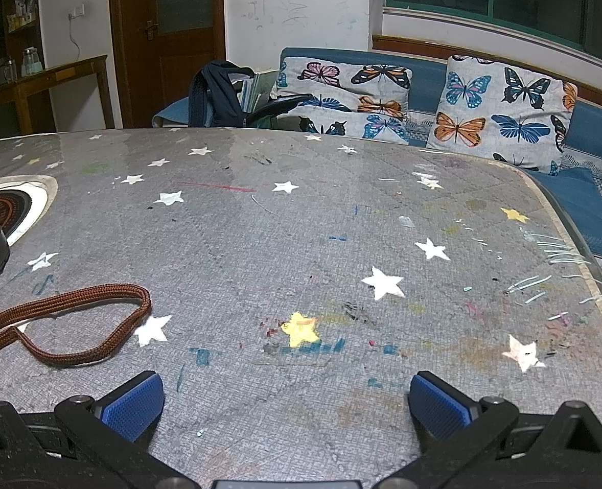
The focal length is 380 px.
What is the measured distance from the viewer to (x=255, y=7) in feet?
5.827

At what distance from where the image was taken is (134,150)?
0.447 meters

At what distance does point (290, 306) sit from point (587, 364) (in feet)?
0.580

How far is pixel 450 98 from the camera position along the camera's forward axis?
1.492 meters

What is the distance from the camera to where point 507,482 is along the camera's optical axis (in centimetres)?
5.0

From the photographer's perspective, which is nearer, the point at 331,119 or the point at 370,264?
the point at 370,264

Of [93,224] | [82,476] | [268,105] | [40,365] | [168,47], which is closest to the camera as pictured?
[82,476]

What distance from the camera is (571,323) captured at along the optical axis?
19.0 cm

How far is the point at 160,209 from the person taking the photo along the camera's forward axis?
0.982ft

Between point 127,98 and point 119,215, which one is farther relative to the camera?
point 127,98

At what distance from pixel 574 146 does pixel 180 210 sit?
1.811 meters

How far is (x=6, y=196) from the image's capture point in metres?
0.366

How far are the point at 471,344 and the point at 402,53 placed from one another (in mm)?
2032

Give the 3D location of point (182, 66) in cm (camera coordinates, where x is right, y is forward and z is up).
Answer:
(-79.3, 231.0, 124.4)

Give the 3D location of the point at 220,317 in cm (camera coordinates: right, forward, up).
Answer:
(-4.3, 19.4, -3.8)

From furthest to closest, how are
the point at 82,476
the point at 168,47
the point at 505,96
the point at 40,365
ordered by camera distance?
1. the point at 168,47
2. the point at 505,96
3. the point at 40,365
4. the point at 82,476

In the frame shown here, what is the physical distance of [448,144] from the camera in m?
1.489

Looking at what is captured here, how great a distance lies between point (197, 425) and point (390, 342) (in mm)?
100

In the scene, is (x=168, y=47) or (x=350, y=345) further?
(x=168, y=47)

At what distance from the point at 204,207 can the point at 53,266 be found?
129 mm

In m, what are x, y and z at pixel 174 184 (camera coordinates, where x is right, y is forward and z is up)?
(-0.120, 0.344, 0.059)

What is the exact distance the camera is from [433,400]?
0.365 feet

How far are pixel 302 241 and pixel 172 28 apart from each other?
8.589 ft
